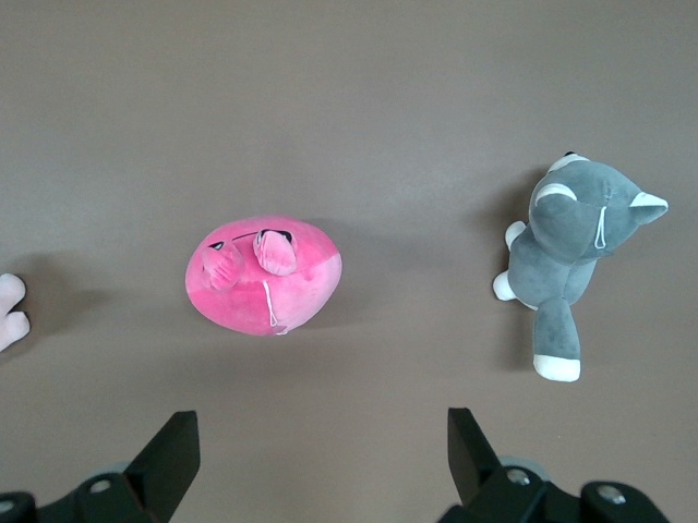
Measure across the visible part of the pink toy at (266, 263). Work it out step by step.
True size ≈ 14.6 cm
Endpoints: (243, 332), (282, 216)
Size in the image = √((282 - 243)² + (332 - 216)²) = 122 px
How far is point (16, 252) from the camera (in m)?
0.597
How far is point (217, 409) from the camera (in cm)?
61.4
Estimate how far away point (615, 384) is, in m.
0.609
